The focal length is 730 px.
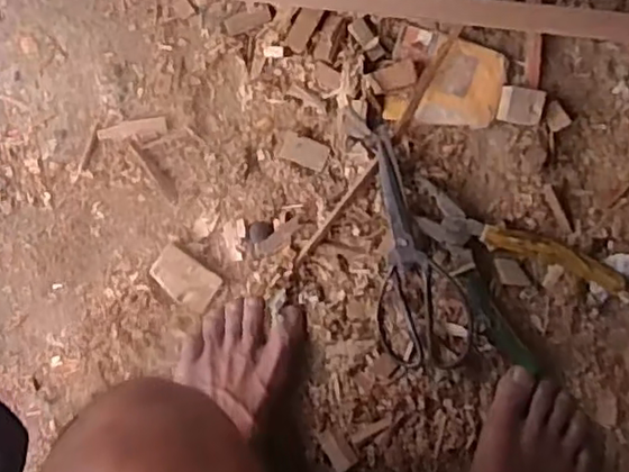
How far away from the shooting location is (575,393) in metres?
0.652

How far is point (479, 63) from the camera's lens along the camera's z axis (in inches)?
24.58

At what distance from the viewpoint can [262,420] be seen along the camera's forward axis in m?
0.618

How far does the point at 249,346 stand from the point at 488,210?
239mm

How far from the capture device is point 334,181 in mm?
637

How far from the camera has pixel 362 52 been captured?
61.7 cm

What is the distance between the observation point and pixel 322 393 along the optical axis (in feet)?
2.170

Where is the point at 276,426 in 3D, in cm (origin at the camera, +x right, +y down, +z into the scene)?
(-3.3, 16.8, 64.6)

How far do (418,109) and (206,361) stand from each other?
0.287 m

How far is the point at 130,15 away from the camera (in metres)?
0.628

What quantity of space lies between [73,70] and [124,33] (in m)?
0.055

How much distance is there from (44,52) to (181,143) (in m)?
0.142

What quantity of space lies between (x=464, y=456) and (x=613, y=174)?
27.8cm

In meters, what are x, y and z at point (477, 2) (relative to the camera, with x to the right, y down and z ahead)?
(0.135, -0.193, 0.613)

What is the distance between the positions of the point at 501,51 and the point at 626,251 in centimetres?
19.9

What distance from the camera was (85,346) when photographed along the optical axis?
0.646m

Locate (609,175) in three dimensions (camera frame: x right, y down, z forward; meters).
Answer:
(0.249, -0.051, 0.631)

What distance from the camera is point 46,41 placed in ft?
2.048
